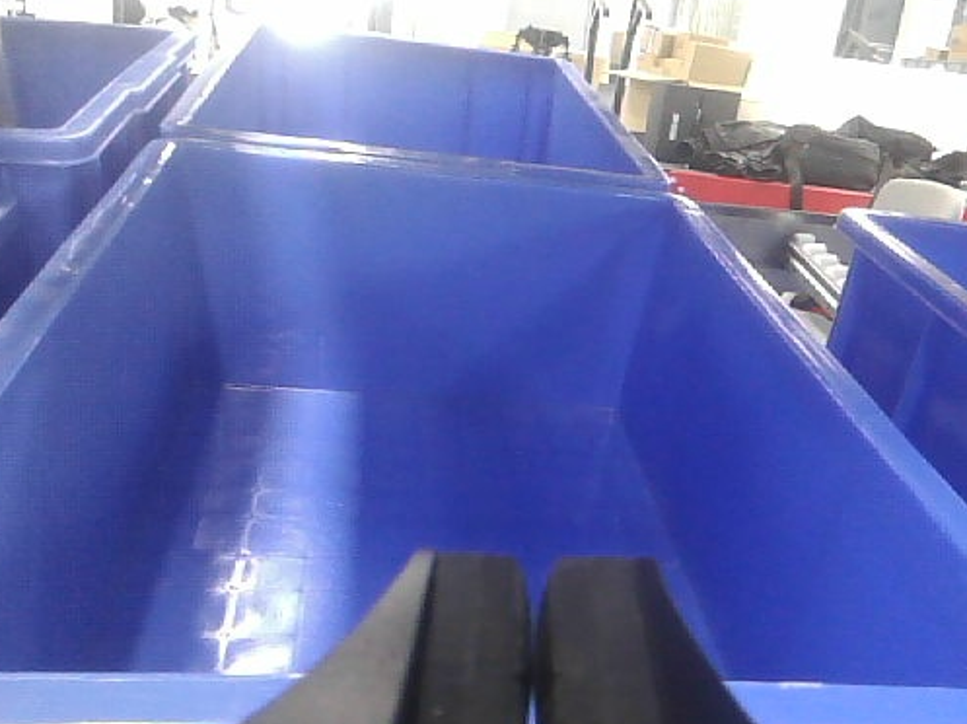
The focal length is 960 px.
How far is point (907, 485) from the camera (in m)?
0.36
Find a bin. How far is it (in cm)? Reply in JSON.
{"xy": [512, 113], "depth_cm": 104.2}
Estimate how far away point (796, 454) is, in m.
0.44
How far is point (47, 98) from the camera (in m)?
0.79
